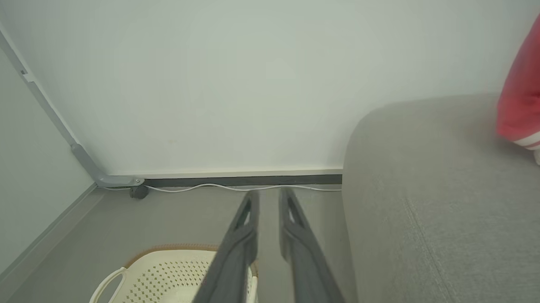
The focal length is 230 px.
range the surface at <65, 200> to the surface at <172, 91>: 58.9 centimeters
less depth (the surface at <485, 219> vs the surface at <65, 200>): The surface at <485, 219>
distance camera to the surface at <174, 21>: 60.3 centimeters
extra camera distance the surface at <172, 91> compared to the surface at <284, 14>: 14.6 centimeters
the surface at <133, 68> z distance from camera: 68.6 centimeters
